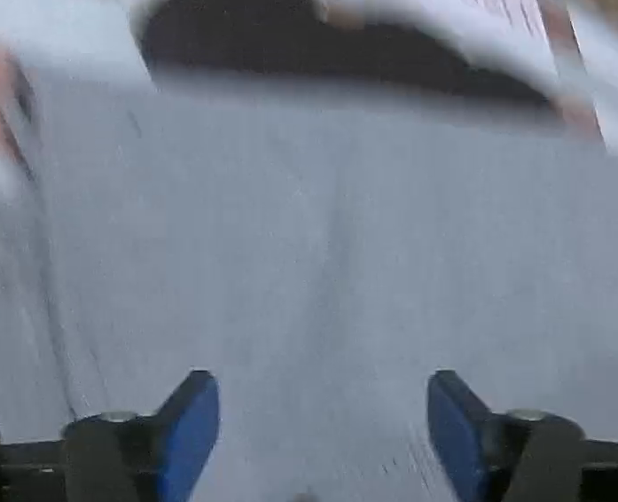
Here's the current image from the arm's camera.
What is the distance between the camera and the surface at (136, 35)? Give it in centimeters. About 36.2 centimeters from the camera.
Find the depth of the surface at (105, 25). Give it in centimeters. Close to 35.6 centimeters.
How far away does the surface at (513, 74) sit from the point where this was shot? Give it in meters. It's roughly 0.505 meters from the lens.
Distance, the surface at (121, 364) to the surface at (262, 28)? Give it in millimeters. Looks like 237 millimeters.
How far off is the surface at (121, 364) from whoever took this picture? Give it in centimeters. 27.7 centimeters, roughly.
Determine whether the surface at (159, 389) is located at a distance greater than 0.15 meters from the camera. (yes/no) yes
